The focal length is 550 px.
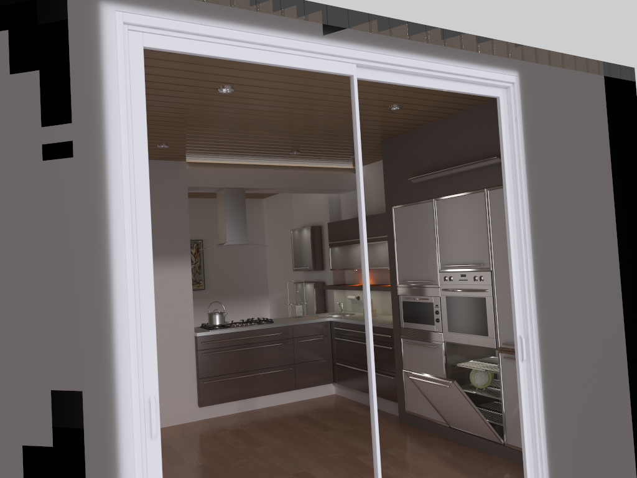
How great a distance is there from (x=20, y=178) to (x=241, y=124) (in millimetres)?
2584

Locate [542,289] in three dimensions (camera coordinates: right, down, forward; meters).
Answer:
(1.34, 0.30, 3.29)

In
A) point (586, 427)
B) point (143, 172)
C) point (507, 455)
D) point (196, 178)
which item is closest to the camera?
point (143, 172)

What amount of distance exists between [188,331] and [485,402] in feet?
9.79

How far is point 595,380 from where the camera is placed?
3.47 metres

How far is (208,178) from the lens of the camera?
233 inches

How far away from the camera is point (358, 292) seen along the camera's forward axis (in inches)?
273

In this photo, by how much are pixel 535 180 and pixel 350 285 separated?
142 inches

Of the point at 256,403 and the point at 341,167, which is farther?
the point at 341,167

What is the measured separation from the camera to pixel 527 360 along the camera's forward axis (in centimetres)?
325

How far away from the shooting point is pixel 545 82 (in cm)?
342

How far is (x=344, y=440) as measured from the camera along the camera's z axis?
4787mm

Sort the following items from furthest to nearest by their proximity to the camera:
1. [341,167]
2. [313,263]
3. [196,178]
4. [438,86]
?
[313,263], [341,167], [196,178], [438,86]

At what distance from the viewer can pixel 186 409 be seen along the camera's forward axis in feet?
18.5

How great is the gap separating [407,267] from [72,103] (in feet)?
11.7

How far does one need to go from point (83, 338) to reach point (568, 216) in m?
2.86

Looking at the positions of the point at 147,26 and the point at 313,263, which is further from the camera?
the point at 313,263

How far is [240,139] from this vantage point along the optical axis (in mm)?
4973

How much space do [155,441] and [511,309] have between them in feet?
9.18

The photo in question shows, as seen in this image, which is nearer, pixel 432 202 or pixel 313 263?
pixel 432 202

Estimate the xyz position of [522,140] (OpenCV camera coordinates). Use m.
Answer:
(1.22, -0.59, 3.30)

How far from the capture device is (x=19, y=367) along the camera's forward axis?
76.7 inches

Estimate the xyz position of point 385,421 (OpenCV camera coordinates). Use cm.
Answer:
(64, 175, 530)
